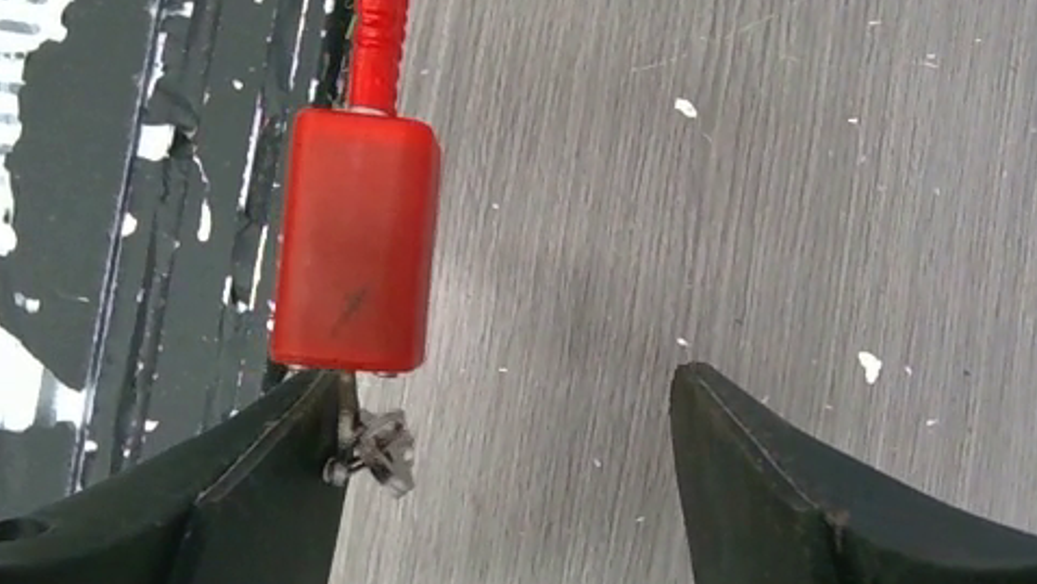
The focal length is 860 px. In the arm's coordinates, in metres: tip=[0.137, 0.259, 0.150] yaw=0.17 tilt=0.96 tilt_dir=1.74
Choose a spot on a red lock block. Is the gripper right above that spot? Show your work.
Red lock block: at (365, 172)
Going straight down, the gripper lands at: (518, 363)
Offset right in the image ~ -0.016 m
Offset up in the image ~ 0.025 m
Image right, in the arm's axes = (cos(yaw), sin(yaw)) = (cos(0.17), sin(0.17)) = (0.986, 0.169)
Image up, in the arm's axes = (-sin(yaw), cos(yaw)) = (-0.169, 0.986)
Move = offset right * image right + offset up * image up = -0.016 * (0.986, 0.169) + 0.025 * (-0.169, 0.986) = (-0.020, 0.022) m
New position = tip + move = (0.137, 0.259) + (-0.020, 0.022) = (0.117, 0.281) m
Length of the move = sqrt((-0.020)**2 + 0.022**2) = 0.030 m
Lined up (within 0.02 m)? 0.030 >= 0.02, so no
